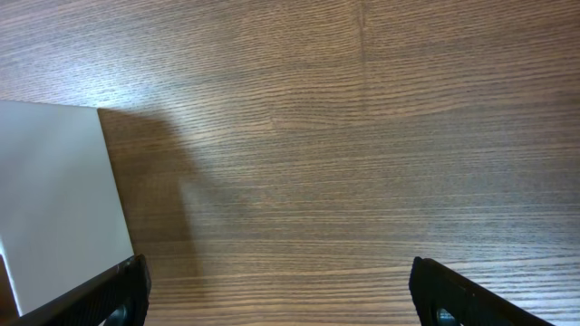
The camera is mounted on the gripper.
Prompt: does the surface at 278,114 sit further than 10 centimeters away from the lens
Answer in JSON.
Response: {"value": true}

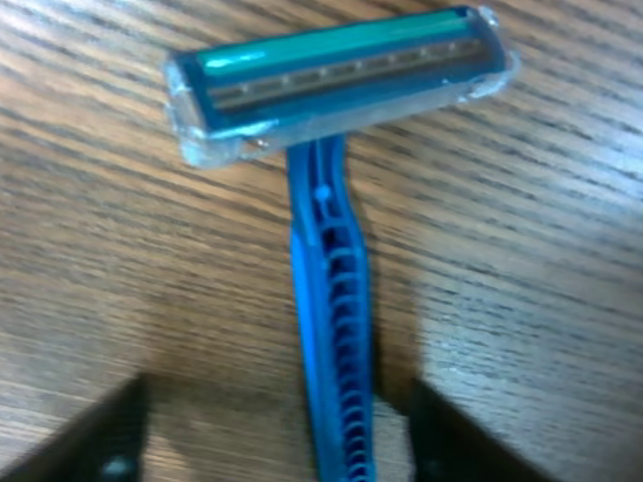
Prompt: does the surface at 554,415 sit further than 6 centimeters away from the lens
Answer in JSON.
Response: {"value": true}

